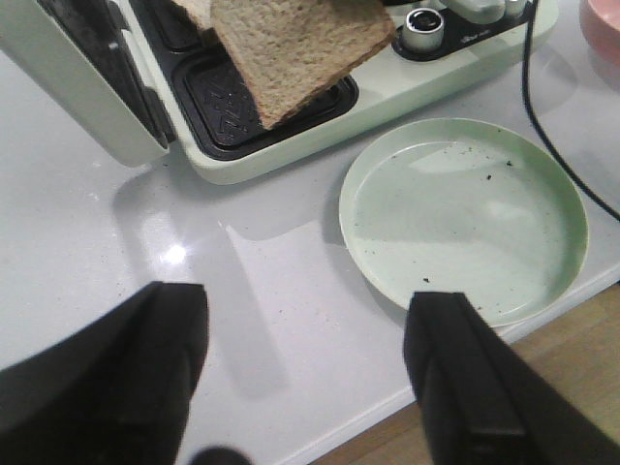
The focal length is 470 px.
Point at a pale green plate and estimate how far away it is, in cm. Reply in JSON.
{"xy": [465, 214], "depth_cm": 38.1}
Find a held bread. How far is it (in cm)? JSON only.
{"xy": [292, 49], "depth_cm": 32.0}
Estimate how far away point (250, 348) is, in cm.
34.2
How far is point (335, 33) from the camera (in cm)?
30.7
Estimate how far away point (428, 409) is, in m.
0.093
